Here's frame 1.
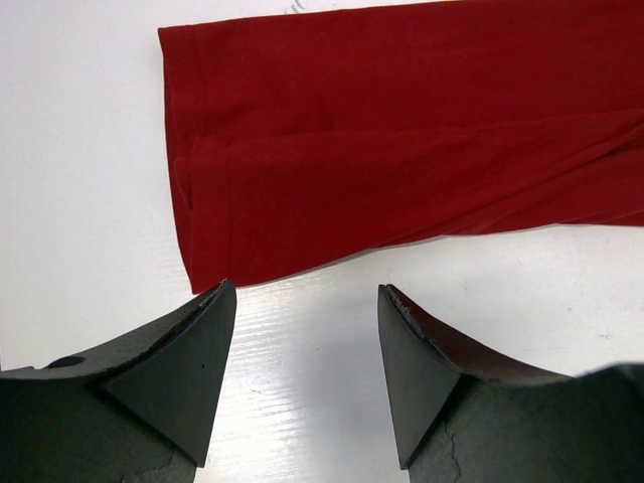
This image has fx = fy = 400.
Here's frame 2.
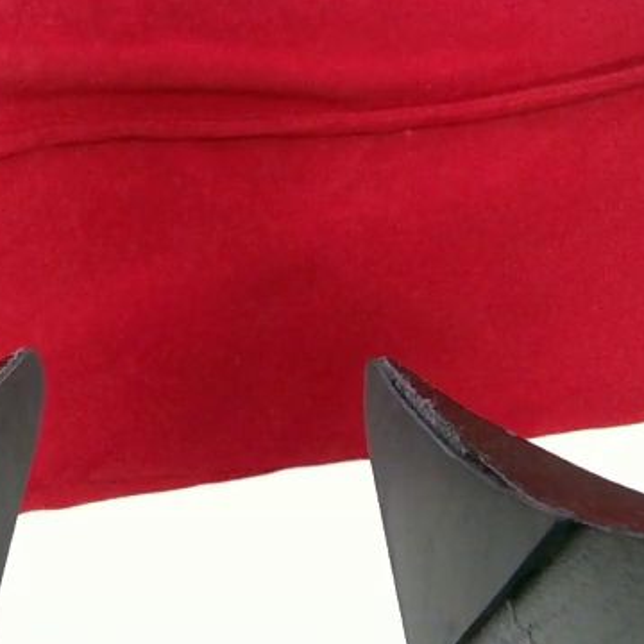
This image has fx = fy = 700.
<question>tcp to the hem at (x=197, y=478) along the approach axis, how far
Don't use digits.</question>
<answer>two inches</answer>
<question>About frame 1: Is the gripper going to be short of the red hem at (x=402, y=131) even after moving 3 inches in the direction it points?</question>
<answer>yes</answer>
